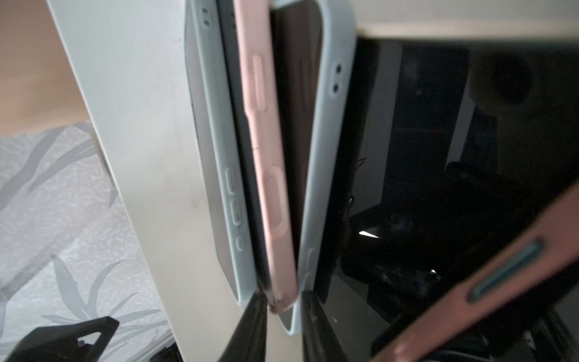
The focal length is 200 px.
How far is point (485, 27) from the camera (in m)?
0.04
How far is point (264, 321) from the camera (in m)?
0.08
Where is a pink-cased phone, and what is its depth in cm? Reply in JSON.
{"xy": [248, 18], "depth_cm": 6.6}
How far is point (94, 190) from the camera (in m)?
0.52
